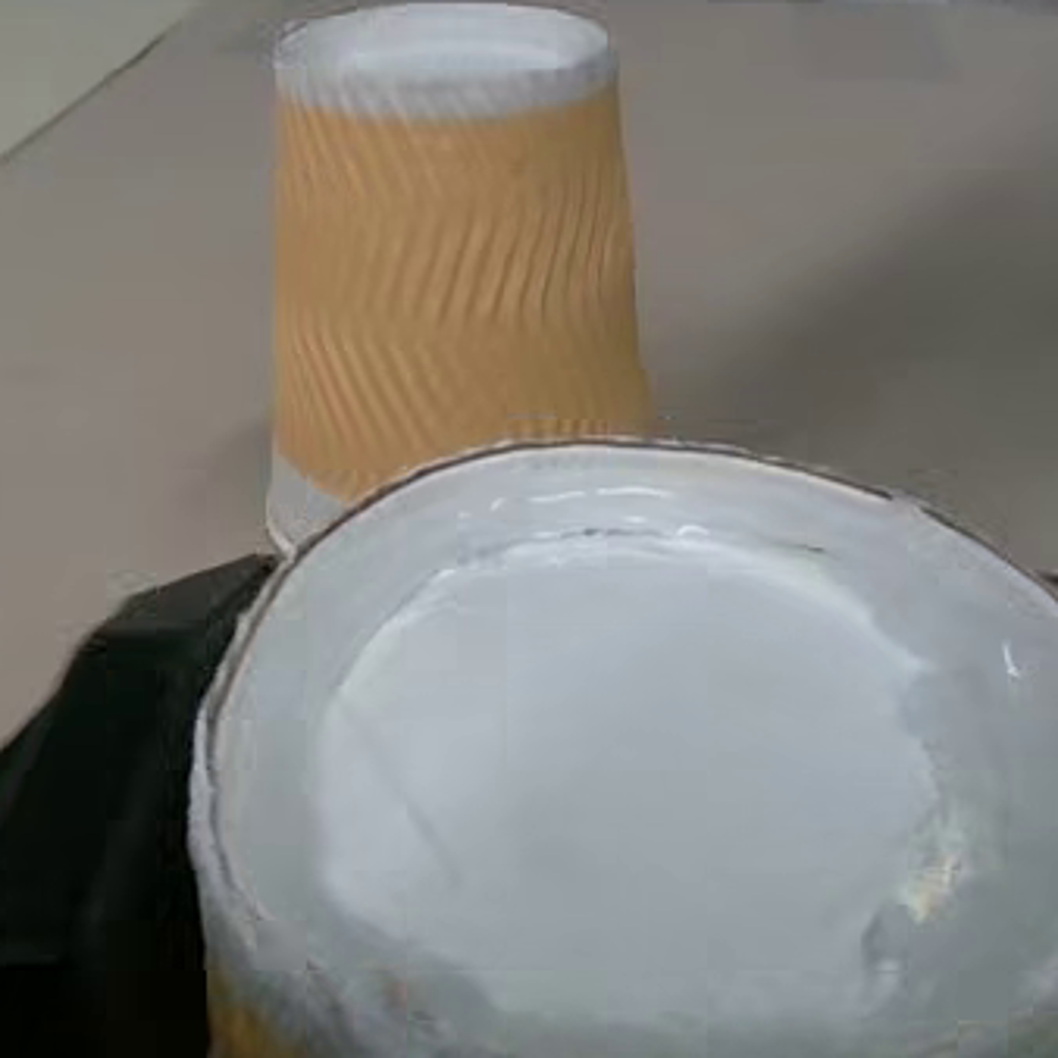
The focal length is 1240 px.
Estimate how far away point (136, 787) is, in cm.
6.3
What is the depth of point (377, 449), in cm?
19.2
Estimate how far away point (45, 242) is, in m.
0.34
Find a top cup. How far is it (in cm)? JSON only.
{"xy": [455, 208], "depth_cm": 17.5}
